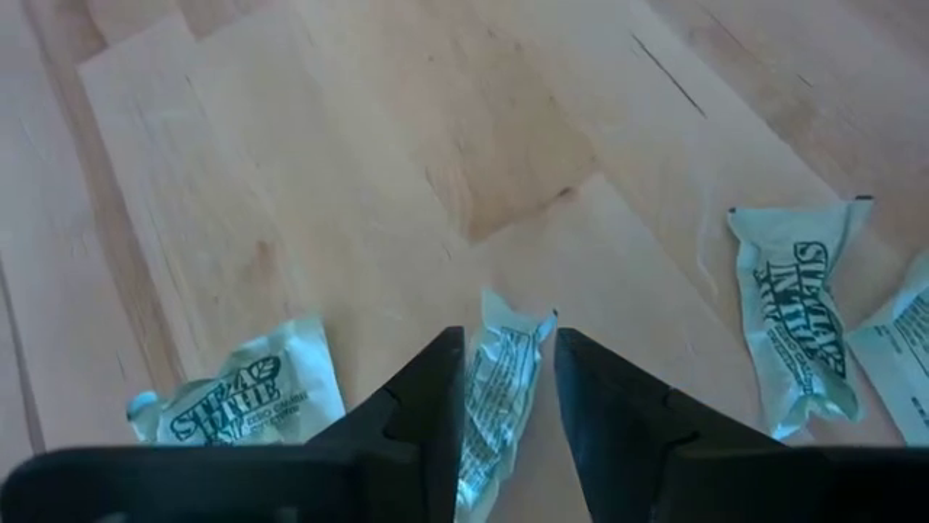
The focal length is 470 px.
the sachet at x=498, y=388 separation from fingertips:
1.0cm
